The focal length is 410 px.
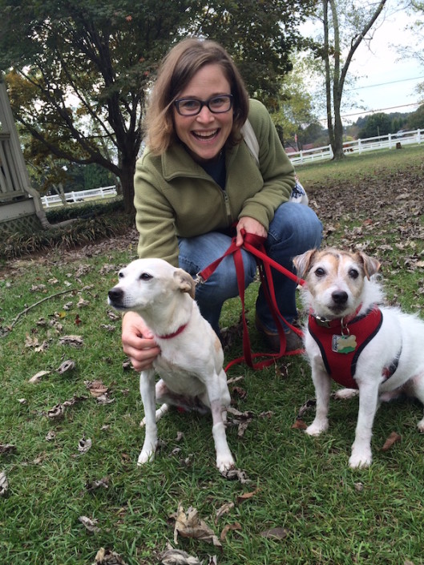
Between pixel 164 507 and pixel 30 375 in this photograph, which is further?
pixel 30 375

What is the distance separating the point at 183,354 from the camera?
2.38 meters

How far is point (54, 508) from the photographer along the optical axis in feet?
7.34

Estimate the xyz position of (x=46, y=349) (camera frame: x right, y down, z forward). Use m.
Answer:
(-1.62, 0.66, 4.02)

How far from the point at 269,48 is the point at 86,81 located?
5.43 meters

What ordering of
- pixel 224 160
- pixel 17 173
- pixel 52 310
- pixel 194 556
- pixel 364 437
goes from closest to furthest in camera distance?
pixel 194 556, pixel 364 437, pixel 224 160, pixel 52 310, pixel 17 173

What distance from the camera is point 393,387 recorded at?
2.54 meters

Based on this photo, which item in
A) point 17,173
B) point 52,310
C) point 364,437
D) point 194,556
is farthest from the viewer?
point 17,173

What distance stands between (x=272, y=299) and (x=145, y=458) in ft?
4.72

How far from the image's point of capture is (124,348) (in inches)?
102

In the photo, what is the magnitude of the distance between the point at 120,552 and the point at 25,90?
1300 cm

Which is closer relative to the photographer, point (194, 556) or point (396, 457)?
point (194, 556)

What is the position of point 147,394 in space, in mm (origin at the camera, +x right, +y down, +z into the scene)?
(-393, 680, 2504)

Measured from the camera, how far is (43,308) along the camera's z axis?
5.24 meters

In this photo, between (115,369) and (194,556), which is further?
(115,369)

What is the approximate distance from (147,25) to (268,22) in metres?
2.88

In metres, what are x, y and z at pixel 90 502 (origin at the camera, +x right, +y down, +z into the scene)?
(-0.65, 1.18, 2.22)

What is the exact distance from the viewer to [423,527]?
73.5 inches

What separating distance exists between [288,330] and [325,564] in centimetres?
203

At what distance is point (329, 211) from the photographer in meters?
9.53

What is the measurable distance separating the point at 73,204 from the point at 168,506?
21.8 m

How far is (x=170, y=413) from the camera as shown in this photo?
2961 mm

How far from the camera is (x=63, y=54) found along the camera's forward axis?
10883mm
